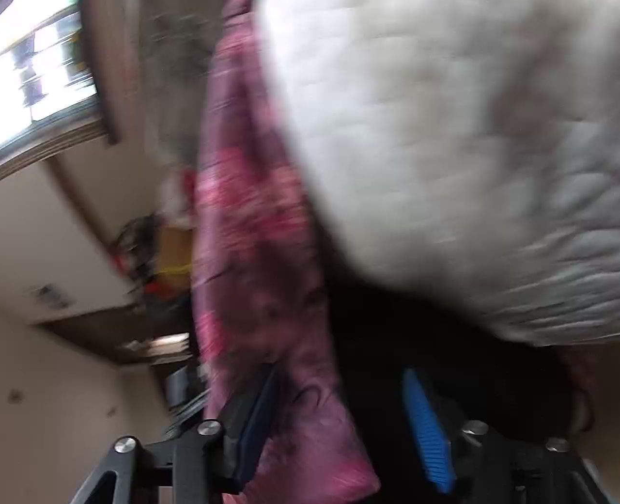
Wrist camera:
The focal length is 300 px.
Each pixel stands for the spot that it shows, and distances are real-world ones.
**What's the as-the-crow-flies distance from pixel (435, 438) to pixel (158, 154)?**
Roughly 78.6 cm

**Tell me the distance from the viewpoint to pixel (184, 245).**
Roughly 124.3 cm

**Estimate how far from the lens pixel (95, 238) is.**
Roughly 126.4 cm

